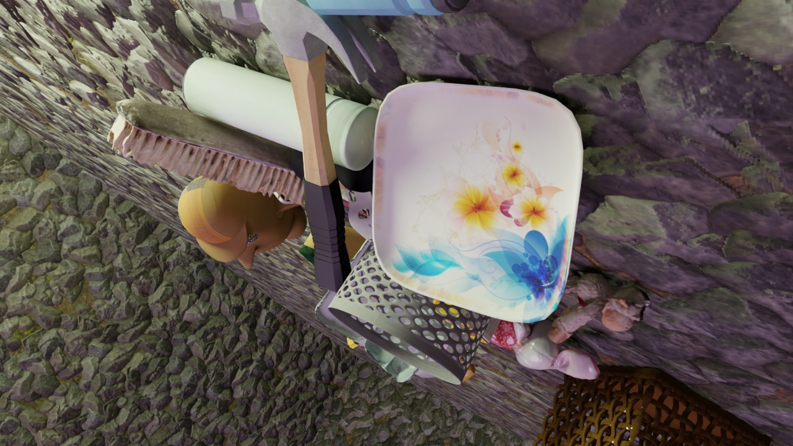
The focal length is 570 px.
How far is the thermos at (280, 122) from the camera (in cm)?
60.5
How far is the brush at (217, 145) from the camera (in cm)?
67.8
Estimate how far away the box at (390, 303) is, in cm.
84.0
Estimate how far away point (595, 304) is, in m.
0.597
